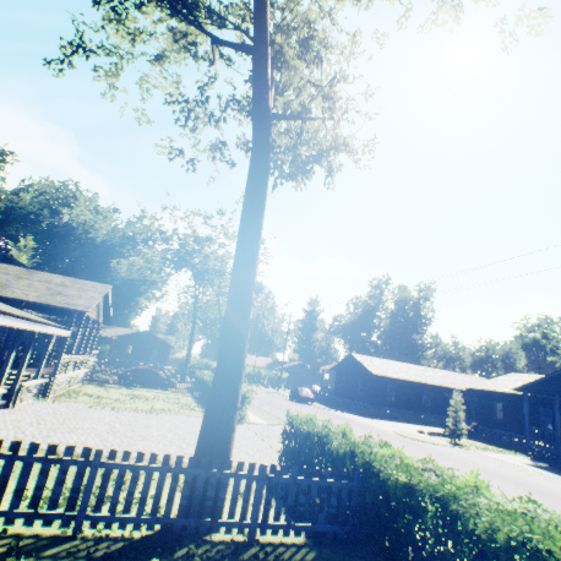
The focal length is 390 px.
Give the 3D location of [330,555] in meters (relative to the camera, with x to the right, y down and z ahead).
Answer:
(0.95, 5.03, 7.69)

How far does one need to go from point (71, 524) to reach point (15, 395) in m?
12.3

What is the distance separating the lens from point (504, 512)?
209 inches

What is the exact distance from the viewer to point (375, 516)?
785 cm

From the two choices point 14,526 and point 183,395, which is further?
point 183,395

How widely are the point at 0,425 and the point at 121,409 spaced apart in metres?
7.61

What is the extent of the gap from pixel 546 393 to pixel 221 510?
2951cm

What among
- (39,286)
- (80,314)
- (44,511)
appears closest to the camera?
(44,511)

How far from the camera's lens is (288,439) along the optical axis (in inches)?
544

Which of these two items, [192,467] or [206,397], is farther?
[206,397]

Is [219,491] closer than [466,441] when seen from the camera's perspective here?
Yes

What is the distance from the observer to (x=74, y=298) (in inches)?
893

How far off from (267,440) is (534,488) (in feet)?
38.4

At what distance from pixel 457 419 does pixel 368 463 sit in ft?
84.8

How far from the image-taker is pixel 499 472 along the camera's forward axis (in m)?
19.7

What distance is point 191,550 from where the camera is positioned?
23.0 ft

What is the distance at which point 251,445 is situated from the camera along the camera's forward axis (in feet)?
56.0

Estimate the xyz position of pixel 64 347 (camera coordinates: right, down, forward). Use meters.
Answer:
(-11.06, 3.31, 21.28)

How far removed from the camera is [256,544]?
302 inches

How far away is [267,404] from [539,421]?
23446 millimetres

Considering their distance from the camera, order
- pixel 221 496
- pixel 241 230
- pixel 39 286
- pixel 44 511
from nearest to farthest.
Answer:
pixel 44 511 → pixel 221 496 → pixel 241 230 → pixel 39 286

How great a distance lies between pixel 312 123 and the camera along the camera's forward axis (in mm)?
13088

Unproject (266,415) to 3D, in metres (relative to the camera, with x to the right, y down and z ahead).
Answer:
(-0.85, 9.00, 27.55)
